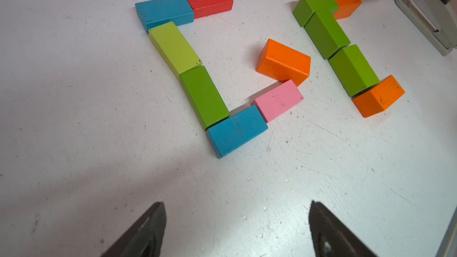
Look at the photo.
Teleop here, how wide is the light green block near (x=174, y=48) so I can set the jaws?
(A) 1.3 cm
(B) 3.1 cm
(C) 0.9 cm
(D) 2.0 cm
(B)
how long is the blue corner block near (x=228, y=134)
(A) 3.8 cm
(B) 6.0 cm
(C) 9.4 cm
(B)
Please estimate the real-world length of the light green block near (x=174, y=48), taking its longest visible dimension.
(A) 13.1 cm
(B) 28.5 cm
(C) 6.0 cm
(C)
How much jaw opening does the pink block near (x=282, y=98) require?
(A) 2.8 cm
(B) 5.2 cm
(A)
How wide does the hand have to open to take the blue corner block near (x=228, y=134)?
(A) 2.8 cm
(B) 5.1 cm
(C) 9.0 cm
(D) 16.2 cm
(A)
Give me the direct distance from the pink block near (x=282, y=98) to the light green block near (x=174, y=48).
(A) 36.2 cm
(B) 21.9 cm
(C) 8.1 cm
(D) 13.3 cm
(D)
